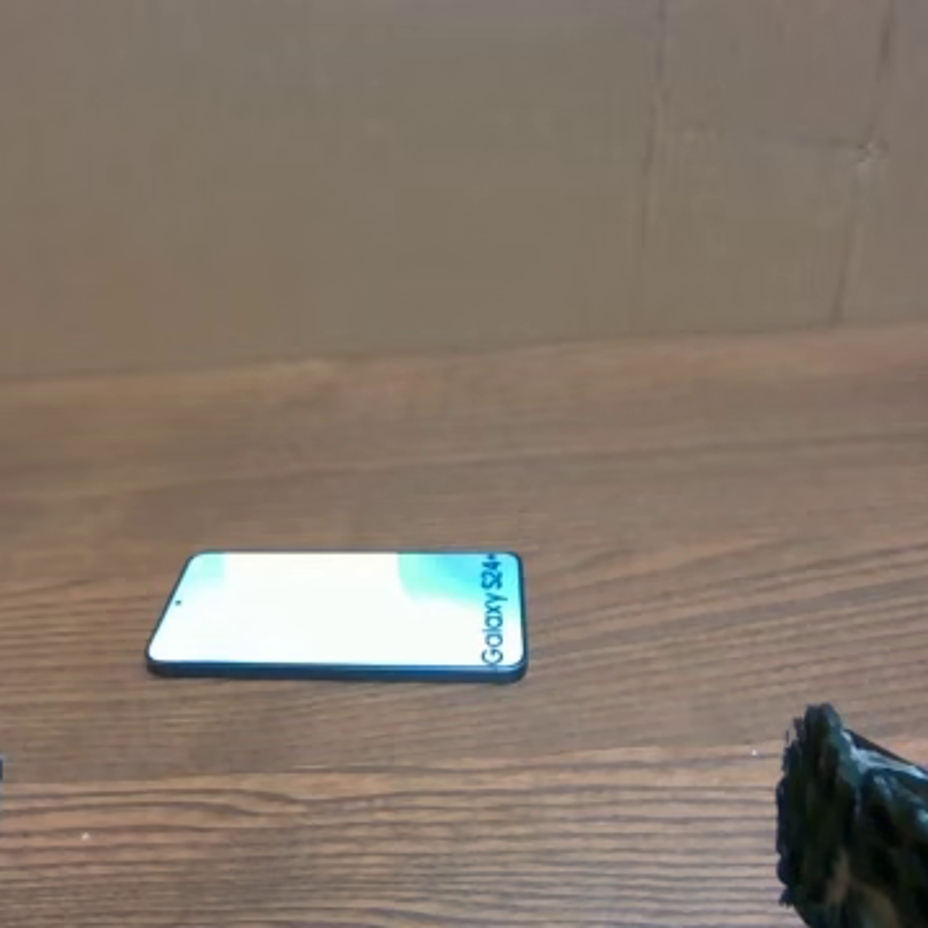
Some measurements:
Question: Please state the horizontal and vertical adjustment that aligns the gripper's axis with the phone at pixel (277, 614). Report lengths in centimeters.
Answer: left 5.3 and down 14.9

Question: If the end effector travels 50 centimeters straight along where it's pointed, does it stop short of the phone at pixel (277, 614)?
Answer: No.

